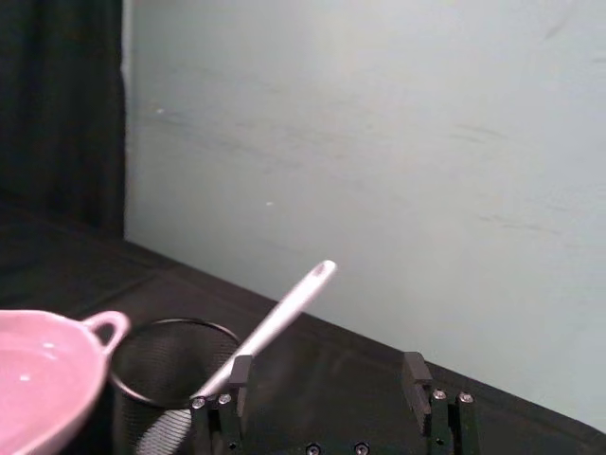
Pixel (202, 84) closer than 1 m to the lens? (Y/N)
Y

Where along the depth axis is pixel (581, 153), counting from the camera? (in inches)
Approximately 24.3 in.

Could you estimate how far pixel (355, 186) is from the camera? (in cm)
That's 76.4 cm.

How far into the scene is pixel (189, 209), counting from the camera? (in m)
Depth: 0.933 m.

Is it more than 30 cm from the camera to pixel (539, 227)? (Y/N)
Y

